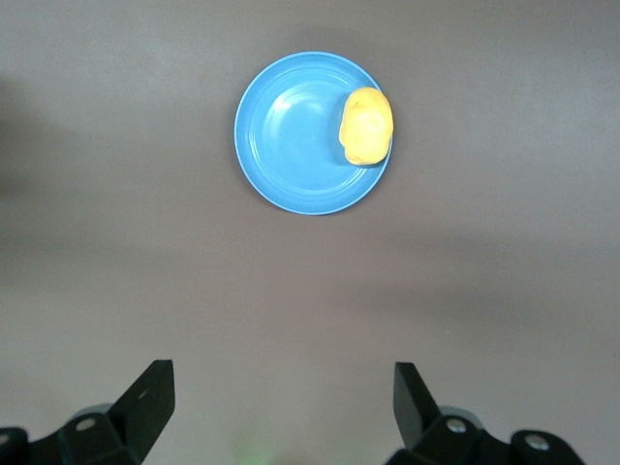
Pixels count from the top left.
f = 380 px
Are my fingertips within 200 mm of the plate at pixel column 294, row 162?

No.

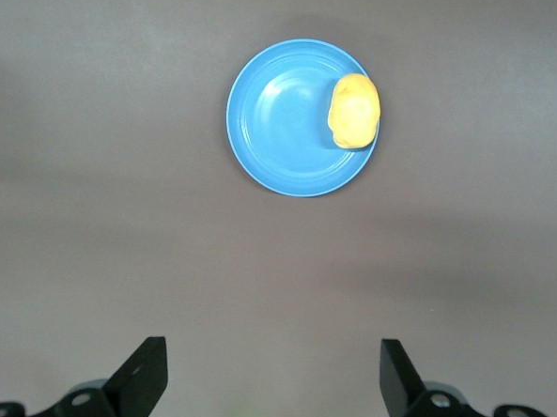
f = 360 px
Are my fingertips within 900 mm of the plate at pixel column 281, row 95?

Yes.

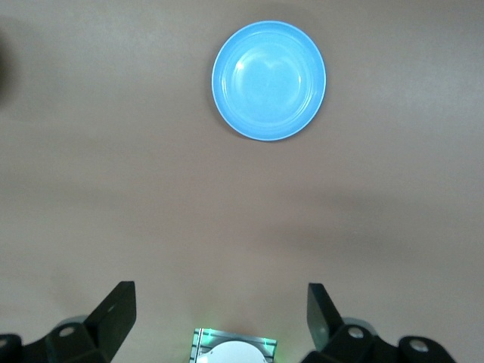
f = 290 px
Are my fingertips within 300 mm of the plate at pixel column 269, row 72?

No.

